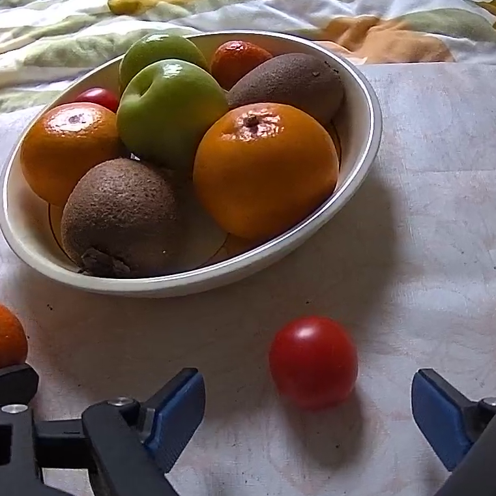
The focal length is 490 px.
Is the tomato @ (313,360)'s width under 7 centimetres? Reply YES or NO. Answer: YES
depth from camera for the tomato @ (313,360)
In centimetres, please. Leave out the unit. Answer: 16.4
